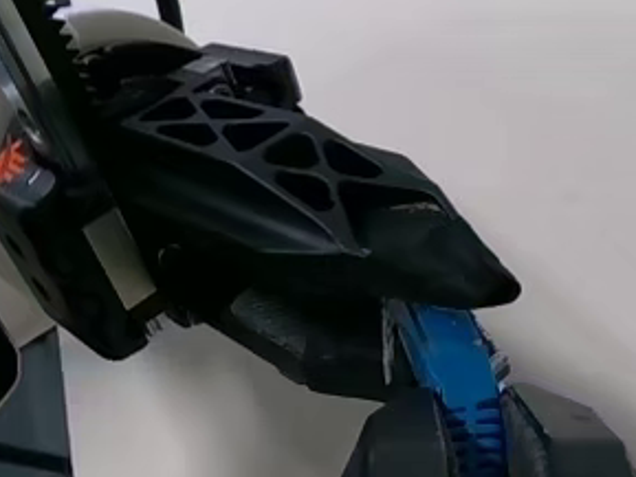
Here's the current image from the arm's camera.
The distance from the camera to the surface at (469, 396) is 95 millimetres.
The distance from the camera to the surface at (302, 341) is 141 millimetres.
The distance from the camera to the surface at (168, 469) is 231 millimetres.
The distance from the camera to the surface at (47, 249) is 158 millimetres.
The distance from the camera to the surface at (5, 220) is 161 millimetres.
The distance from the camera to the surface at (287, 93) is 185 millimetres.
